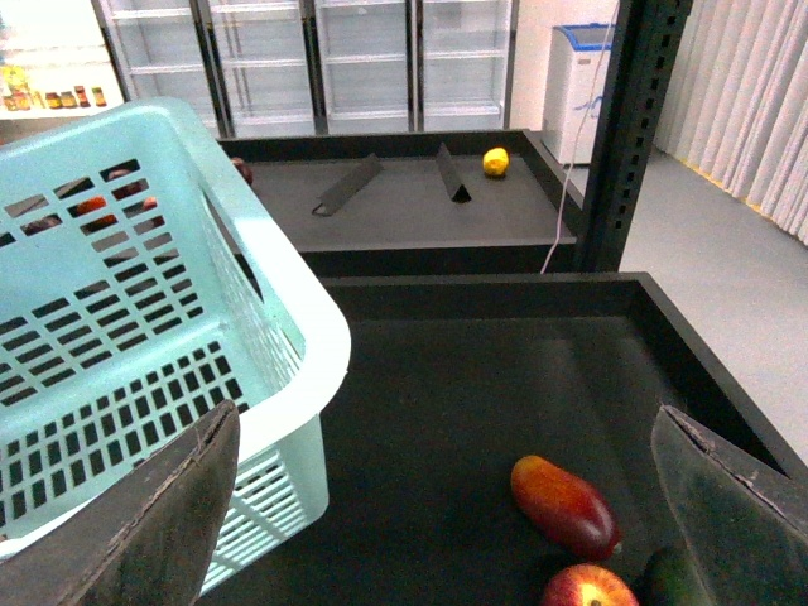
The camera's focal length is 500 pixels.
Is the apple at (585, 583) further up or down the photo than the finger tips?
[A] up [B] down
B

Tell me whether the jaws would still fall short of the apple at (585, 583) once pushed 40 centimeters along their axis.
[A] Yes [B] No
B

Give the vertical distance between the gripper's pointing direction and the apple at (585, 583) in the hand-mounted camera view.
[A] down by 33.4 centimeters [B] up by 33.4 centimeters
A

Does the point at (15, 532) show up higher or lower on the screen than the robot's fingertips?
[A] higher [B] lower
B

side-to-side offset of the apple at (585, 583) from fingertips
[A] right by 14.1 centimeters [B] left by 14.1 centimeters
A

